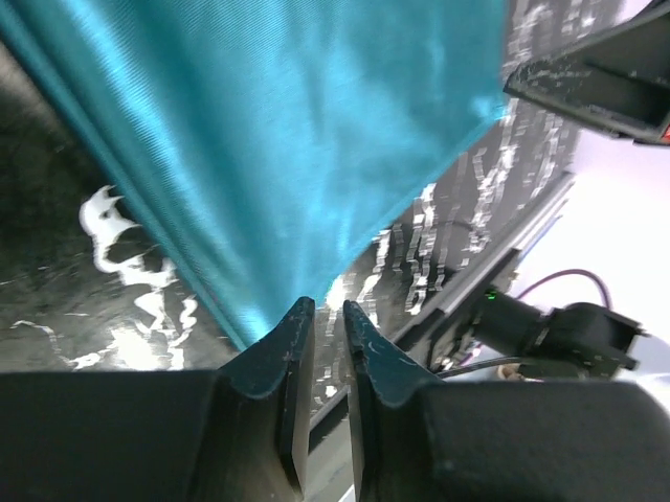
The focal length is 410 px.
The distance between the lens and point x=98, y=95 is 4 inches.
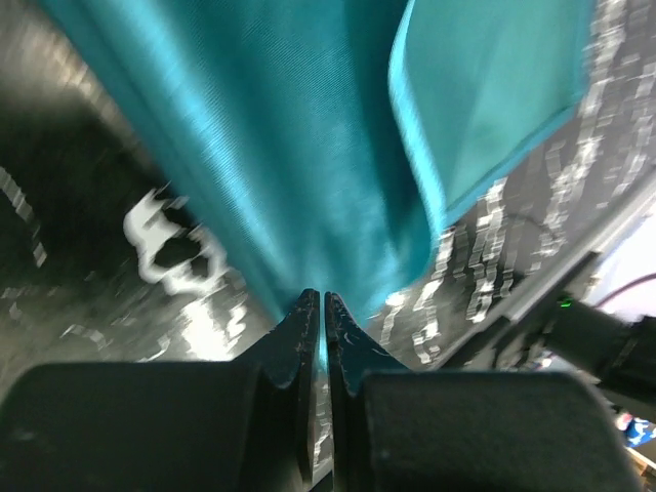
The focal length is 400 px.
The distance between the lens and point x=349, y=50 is 5 inches.
